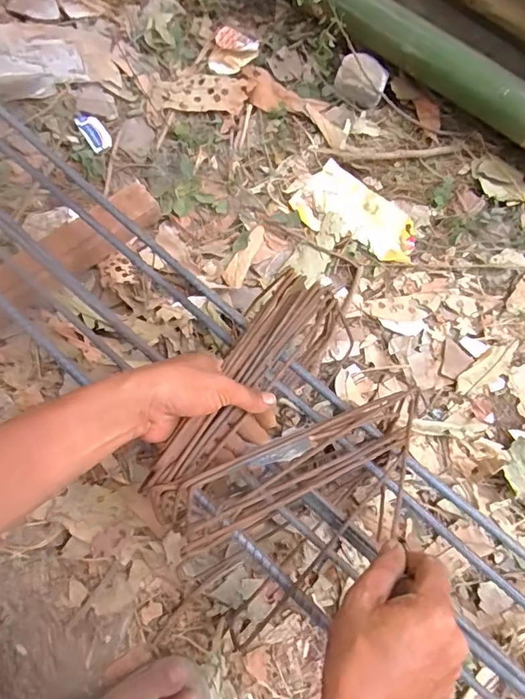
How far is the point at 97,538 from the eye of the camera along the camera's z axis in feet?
1.720

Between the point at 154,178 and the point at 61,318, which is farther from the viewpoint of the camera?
the point at 154,178

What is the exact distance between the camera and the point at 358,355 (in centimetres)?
63.0

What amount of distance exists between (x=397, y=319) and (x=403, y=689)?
0.444 m

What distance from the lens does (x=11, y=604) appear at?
0.515 m

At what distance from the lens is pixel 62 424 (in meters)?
0.336

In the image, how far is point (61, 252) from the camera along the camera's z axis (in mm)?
597

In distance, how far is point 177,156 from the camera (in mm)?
694

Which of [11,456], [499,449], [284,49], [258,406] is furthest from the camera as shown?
[284,49]

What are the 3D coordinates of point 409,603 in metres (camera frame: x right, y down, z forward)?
(0.100, 0.174, 0.319)

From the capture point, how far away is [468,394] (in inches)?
24.10

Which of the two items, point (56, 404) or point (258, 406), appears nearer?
point (56, 404)

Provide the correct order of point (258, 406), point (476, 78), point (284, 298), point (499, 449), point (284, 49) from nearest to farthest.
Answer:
point (258, 406)
point (284, 298)
point (499, 449)
point (476, 78)
point (284, 49)

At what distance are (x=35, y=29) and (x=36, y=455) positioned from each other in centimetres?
76.3

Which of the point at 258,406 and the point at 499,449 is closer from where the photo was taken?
the point at 258,406

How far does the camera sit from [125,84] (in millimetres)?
737

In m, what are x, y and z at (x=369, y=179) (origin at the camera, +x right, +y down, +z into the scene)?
(0.162, -0.257, 0.709)

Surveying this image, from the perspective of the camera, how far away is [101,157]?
27.23 inches

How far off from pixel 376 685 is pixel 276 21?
0.895 meters

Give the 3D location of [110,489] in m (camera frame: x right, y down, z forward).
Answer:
(-0.178, 0.164, 0.547)

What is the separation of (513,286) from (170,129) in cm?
55.5

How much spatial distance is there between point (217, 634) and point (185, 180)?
1.920 feet

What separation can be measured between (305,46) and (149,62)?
25.0 cm
